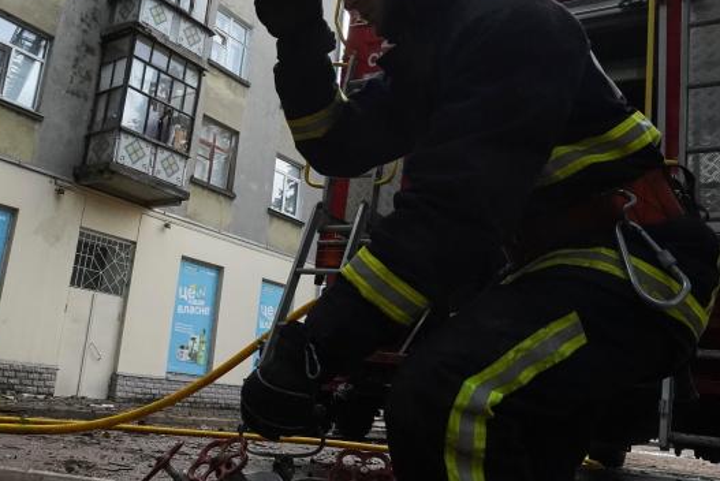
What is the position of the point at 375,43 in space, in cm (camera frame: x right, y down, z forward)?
(9, -132, 474)

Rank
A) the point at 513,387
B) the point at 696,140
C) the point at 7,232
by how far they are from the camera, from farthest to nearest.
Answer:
the point at 7,232
the point at 696,140
the point at 513,387

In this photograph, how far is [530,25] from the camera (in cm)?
171

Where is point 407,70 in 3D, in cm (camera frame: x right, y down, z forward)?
(14, -51, 214)

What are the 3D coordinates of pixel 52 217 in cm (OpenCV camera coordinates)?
(-590, -46, 1340)

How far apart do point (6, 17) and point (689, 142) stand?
12.9m

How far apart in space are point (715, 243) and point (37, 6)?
1429 cm

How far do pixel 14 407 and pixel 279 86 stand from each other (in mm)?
8209

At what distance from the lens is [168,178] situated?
14537 millimetres

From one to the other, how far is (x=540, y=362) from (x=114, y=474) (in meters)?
3.49

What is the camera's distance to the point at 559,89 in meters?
1.65

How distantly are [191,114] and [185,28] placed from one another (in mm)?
1879

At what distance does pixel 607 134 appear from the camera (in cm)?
182

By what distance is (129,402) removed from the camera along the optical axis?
46.3ft

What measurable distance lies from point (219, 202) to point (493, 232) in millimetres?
16291

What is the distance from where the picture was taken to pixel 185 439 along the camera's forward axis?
765 centimetres

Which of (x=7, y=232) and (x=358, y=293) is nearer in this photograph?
(x=358, y=293)

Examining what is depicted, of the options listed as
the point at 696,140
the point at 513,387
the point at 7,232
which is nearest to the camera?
the point at 513,387

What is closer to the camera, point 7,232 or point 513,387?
point 513,387

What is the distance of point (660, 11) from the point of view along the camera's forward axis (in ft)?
14.0

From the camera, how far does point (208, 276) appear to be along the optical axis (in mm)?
16919

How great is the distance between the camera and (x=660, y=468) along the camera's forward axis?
8.48 meters
